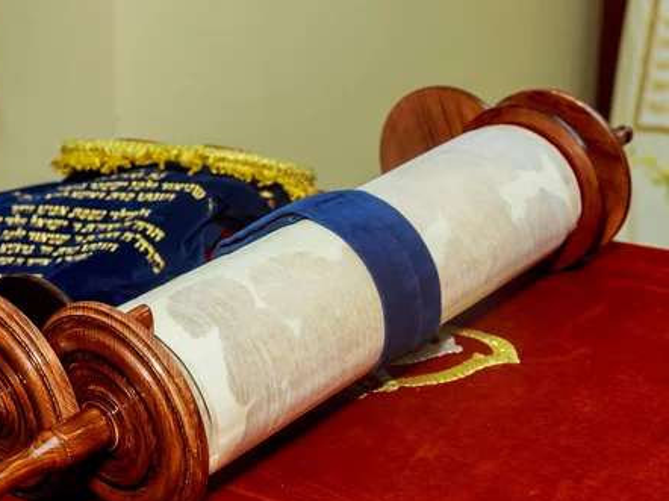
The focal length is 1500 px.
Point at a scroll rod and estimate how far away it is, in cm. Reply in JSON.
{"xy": [9, 474], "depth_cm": 101.7}
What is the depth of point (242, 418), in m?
1.122
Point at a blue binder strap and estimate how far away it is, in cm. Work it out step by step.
Pixel: (379, 258)
Edge pixels: (291, 203), (439, 312)
Apparent span = √((439 - 291)² + (312 - 203)²) = 184 px
True span ≈ 15.9 cm
Distance from the camera = focal length × true span / apparent span = 1500 × 15.9 / 184 = 129.6 cm
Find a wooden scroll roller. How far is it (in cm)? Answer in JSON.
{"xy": [244, 318], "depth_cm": 115.2}
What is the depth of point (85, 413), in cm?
107.7
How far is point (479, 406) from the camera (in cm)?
131.0
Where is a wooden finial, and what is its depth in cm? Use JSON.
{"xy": [106, 427], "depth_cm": 107.3}
